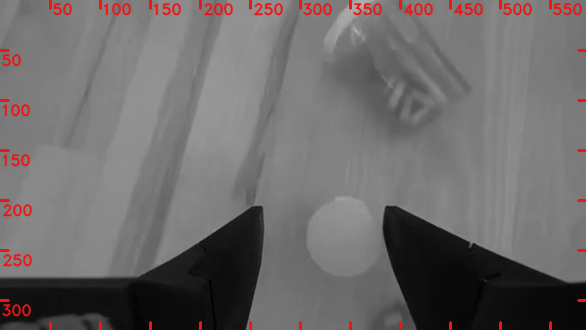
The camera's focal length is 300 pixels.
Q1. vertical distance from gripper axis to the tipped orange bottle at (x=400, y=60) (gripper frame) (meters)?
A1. Target offset 0.054 meters up.

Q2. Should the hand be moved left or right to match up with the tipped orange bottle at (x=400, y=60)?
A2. That's right.

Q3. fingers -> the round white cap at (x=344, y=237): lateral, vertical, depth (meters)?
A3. Approximately 0.007 meters to the right, 0.003 meters down and 0.009 meters back.

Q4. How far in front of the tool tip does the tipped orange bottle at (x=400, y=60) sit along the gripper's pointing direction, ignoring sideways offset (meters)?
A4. 0.054 meters or so.

